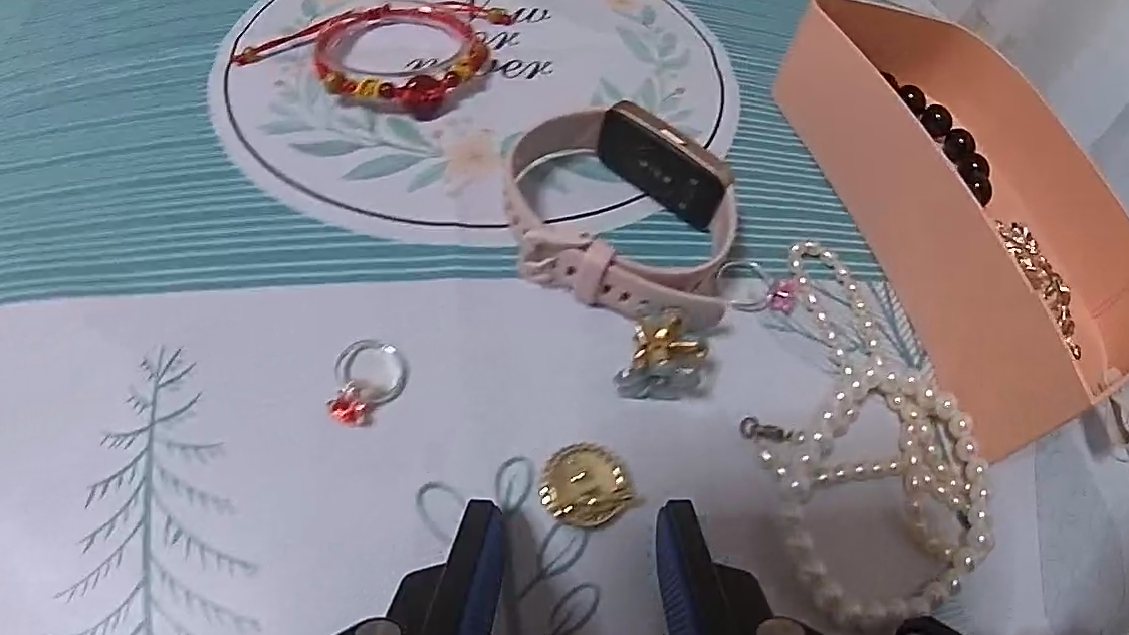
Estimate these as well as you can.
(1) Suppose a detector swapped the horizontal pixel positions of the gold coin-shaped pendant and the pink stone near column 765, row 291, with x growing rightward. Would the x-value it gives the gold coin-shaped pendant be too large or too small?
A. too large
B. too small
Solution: A. too large
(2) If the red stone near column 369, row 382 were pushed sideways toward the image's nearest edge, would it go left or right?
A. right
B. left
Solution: B. left
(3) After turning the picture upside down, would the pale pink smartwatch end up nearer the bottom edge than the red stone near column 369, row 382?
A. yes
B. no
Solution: A. yes
